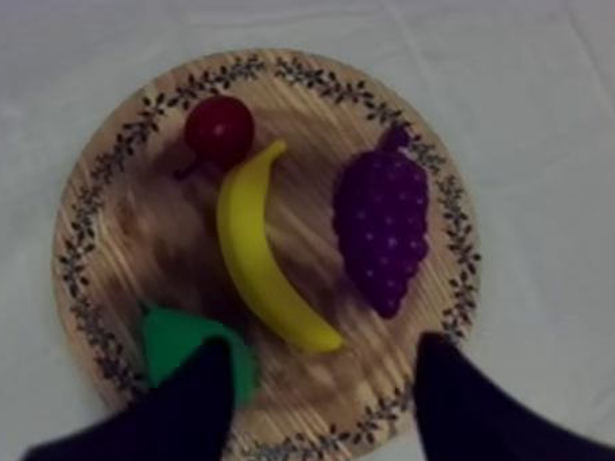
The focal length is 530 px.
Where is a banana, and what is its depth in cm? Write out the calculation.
Position in the image: (271, 298)
Opposite edges: (243, 163), (296, 344)
Apparent span = sqrt((296 - 243)^2 + (344 - 163)^2) = 189 px
Physical span ≈ 12.2 cm
Distance from the camera = focal length * physical span / apparent span = 530 * 12.2 / 189 = 34.2 cm
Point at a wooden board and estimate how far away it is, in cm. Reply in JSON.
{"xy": [136, 251], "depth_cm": 33.2}
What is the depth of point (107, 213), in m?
0.326
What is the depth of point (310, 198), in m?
0.370
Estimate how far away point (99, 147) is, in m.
0.326
